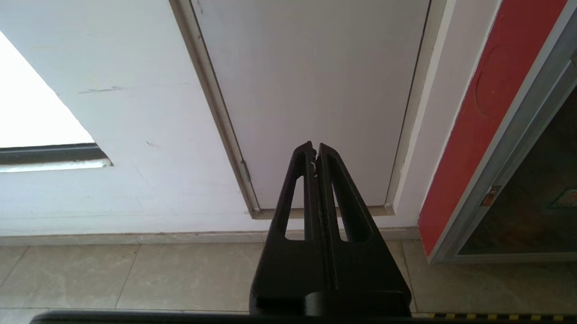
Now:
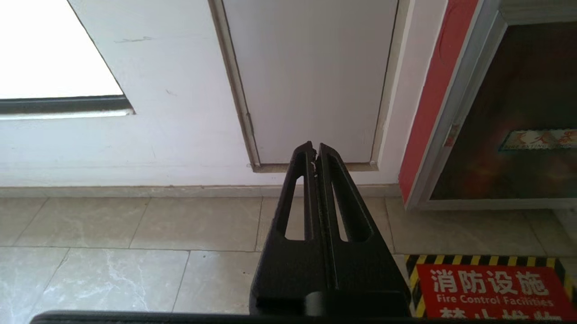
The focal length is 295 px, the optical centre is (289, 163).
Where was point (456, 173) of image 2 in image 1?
[491, 229]
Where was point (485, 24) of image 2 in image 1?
[549, 77]
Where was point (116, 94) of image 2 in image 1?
[89, 142]
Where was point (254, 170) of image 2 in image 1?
[253, 216]
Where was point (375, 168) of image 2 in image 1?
[390, 212]
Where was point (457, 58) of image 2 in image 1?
[505, 112]
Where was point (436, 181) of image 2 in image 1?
[467, 238]
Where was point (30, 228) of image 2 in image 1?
[5, 285]
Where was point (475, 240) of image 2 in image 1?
[511, 294]
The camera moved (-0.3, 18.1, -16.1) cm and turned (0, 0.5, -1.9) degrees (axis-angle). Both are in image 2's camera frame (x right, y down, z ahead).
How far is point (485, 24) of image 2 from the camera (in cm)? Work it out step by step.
Match in image 1: (549, 77)
Lens distortion: small
Without the rotation = (549, 77) rotated by (0, -0.5, 1.9) degrees = (547, 86)
Disparity in x = 547 - 485 = 62 px
Pixels from centre = 547 - 289 = 258 px
Depth = (focal length * move right - pixels from centre * move ahead) / disparity = (295 * (-0.3) - 258 * (-16.1)) / 62 = (-88.5 - (-4153.8)) / 62 = 4065.3 / 62 = 65.6 cm
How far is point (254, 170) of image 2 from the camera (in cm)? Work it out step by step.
Match in image 1: (253, 216)
Lens distortion: small
Without the rotation = (253, 216) rotated by (0, -0.5, 1.9) degrees = (249, 215)
Disparity in y = 215 - 170 = 45 px
Pixels from centre = 215 - 163 = 52 px
Depth = (focal length * move down - pixels from centre * move ahead) / disparity = (295 * 18.1 - 52 * (-16.1)) / 45 = (5339.5 - (-837.2)) / 45 = 6176.7 / 45 = 137.3 cm
